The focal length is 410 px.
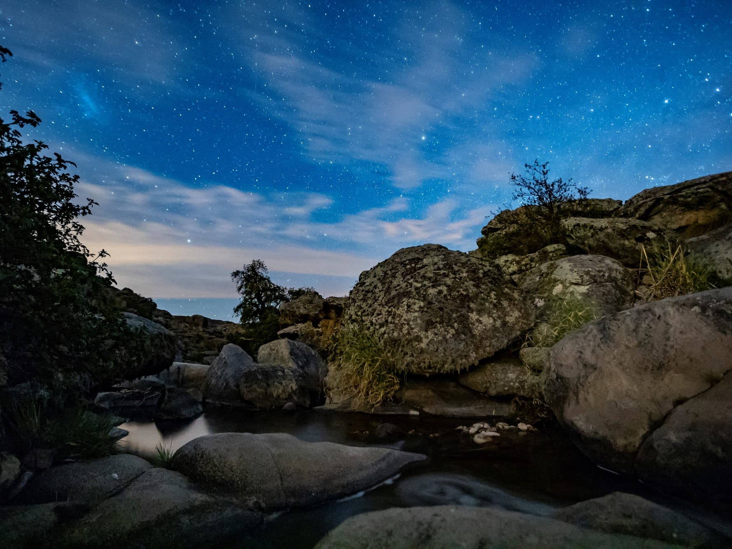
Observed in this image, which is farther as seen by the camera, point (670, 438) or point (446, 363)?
point (446, 363)

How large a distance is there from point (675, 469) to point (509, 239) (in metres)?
10.0

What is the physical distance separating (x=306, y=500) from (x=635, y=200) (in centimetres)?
1194

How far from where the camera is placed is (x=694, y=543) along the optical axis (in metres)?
3.19

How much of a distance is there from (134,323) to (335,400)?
17.6 feet

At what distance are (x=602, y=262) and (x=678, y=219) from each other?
9.19ft

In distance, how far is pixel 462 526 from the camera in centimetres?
326

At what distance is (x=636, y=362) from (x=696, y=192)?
7211 mm

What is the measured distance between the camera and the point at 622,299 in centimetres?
873

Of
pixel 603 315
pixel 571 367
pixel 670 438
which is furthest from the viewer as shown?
pixel 603 315

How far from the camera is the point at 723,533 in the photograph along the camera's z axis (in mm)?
3735

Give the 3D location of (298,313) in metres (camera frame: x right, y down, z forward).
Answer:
(-2.71, 1.56, 16.40)

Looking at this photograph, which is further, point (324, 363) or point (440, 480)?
point (324, 363)

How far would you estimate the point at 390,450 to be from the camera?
5964 millimetres

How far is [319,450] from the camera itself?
534 cm

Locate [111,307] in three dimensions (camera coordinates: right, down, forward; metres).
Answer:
(-3.84, 0.51, 6.07)

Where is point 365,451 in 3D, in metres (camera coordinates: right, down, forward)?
(-0.02, 2.44, 5.67)

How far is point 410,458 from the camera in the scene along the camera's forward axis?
612 cm

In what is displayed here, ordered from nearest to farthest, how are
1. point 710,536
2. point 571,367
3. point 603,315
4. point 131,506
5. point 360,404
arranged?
1. point 710,536
2. point 131,506
3. point 571,367
4. point 603,315
5. point 360,404

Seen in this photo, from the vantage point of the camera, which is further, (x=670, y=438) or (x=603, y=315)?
(x=603, y=315)

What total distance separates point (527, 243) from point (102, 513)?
1239 centimetres

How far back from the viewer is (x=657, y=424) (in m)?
4.97

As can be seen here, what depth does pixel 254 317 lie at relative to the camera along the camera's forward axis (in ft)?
64.9
